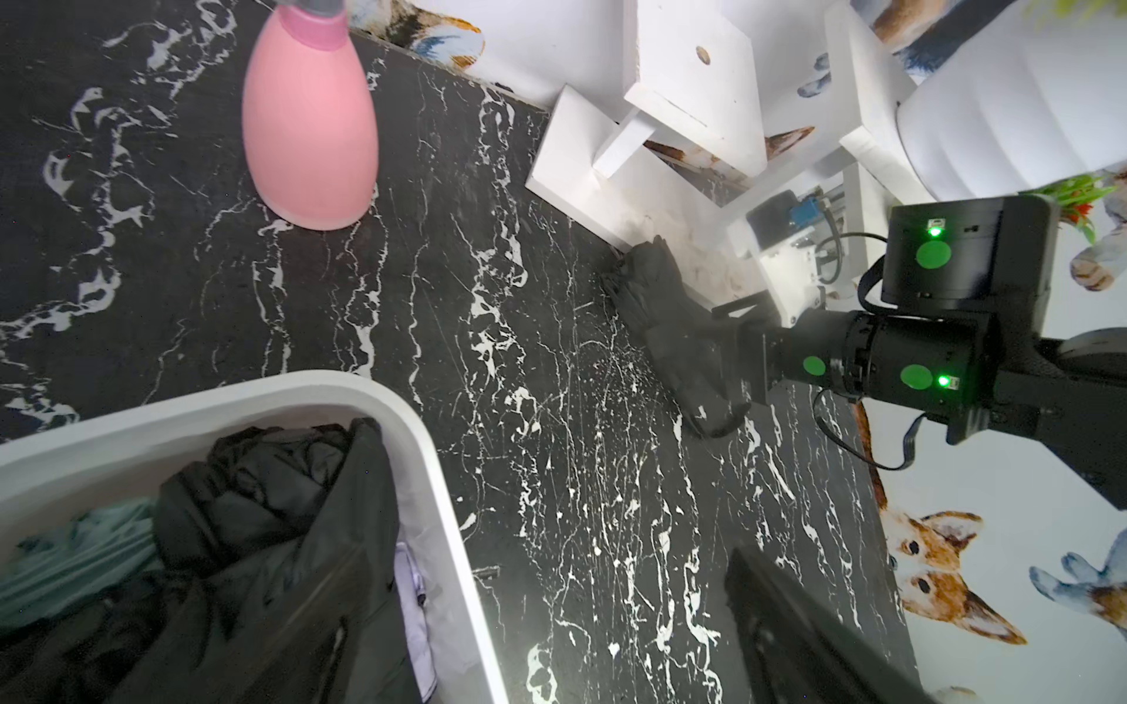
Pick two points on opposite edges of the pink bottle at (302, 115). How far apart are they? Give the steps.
True size ≈ 8.1 cm
Edges: (241, 122), (374, 108)
Size in pixels = √((374 - 241)² + (122 - 108)²) = 134 px
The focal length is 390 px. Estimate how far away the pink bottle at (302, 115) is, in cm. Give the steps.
Depth = focal length × true size / size in pixels = 390 × 8.1 / 134 = 23.6 cm
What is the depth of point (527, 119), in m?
0.435
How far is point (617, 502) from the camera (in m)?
0.369
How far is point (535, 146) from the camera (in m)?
0.431
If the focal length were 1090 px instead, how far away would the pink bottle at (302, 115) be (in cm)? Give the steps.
Depth = focal length × true size / size in pixels = 1090 × 8.1 / 134 = 65.9 cm
